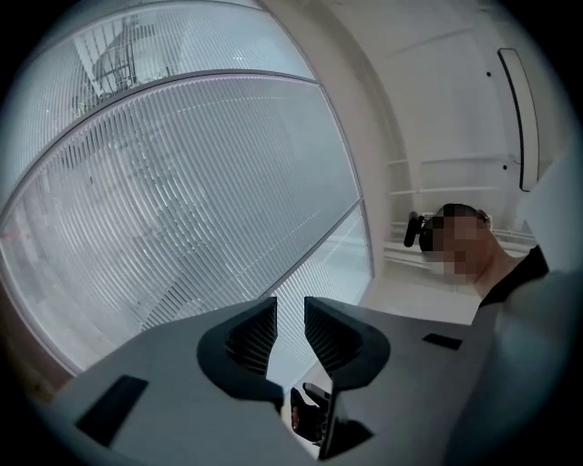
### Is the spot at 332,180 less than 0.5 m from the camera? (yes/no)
no

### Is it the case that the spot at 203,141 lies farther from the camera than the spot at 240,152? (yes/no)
no

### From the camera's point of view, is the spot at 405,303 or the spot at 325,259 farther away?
spot at 405,303

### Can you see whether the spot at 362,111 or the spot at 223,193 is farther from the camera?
spot at 362,111

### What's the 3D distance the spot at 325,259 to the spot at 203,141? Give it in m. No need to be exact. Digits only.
0.92

